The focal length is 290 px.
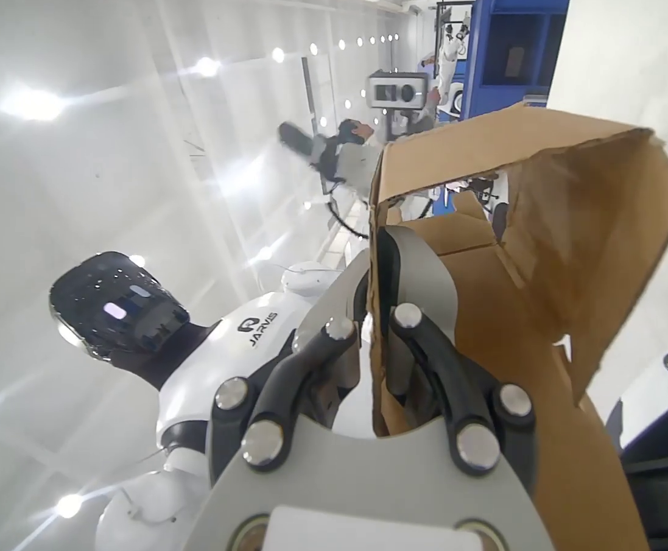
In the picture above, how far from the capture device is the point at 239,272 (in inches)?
194.88

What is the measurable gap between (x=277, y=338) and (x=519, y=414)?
43.9 cm

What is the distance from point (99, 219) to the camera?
339.0cm

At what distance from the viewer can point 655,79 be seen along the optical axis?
25.2cm

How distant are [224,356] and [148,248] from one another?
4.018m

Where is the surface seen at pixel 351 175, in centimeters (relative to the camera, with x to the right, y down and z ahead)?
(2.1, -10.4, 30.1)

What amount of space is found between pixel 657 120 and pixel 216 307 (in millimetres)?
4971

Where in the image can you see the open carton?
[575, 211]

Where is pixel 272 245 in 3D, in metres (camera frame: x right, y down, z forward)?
(-1.060, -0.527, 5.482)

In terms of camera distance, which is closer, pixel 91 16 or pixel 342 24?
pixel 91 16

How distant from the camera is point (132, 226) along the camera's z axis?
3.666 metres

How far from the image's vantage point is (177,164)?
395.8cm

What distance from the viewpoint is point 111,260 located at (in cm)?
55.3

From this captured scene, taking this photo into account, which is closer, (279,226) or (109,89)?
(109,89)

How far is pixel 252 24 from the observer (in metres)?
4.449

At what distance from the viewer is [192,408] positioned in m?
0.428

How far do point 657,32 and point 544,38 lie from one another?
995 millimetres

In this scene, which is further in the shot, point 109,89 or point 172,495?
point 109,89
